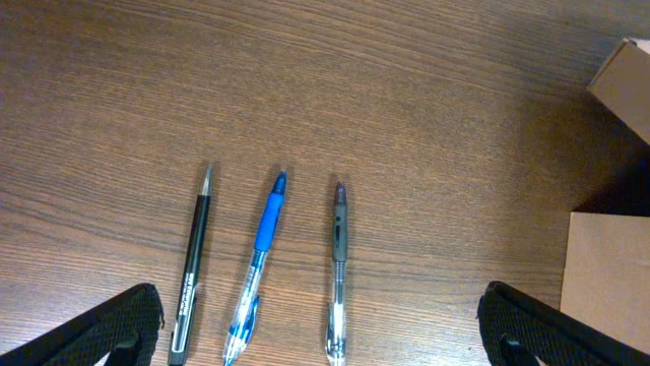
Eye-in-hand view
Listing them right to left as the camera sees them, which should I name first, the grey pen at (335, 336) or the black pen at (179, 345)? the grey pen
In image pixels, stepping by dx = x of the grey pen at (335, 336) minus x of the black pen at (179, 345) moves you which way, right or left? right
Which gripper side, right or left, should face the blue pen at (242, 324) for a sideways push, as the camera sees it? left
